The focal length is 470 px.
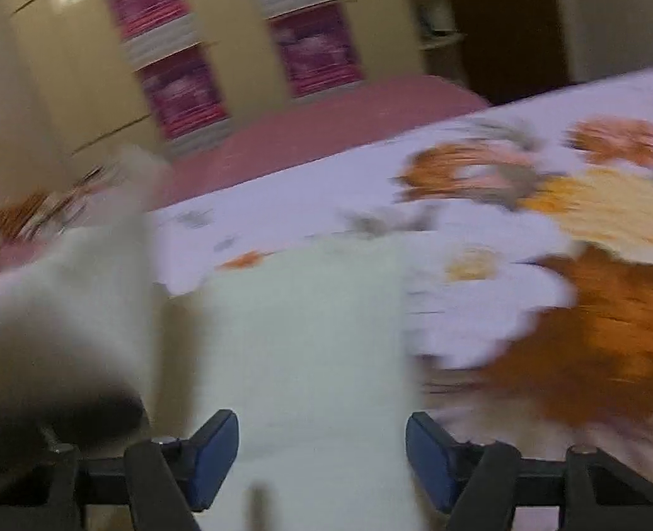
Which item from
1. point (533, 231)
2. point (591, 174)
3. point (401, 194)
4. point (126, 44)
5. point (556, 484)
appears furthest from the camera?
point (126, 44)

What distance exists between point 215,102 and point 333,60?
0.66 metres

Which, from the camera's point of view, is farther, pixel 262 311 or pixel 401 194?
pixel 401 194

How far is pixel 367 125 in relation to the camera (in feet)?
4.84

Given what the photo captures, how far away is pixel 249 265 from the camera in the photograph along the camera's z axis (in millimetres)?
350

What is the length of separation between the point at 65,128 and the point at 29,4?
31.91 inches

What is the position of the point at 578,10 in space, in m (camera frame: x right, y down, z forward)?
(1.734, -1.827, 2.588)

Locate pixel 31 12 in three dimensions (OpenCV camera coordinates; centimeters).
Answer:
(-162.8, -146.6, 197.0)

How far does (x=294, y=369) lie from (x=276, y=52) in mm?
2395

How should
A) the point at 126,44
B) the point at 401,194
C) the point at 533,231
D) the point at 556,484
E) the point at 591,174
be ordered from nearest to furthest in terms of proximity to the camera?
the point at 556,484
the point at 533,231
the point at 591,174
the point at 401,194
the point at 126,44

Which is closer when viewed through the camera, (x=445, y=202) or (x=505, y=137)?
(x=445, y=202)

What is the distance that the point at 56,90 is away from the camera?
2.23 meters

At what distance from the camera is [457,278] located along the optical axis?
26.9 centimetres

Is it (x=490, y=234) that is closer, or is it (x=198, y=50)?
(x=490, y=234)

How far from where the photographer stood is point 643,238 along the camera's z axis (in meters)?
0.24

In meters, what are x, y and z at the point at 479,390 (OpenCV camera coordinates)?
(0.069, 0.055, 0.199)

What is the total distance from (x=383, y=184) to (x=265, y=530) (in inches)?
12.18

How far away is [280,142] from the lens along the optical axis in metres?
1.59

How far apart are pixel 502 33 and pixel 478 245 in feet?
10.11

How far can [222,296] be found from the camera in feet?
1.04

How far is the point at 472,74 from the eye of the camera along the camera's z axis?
285.1 centimetres

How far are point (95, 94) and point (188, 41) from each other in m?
0.60

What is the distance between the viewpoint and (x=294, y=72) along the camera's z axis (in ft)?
7.76
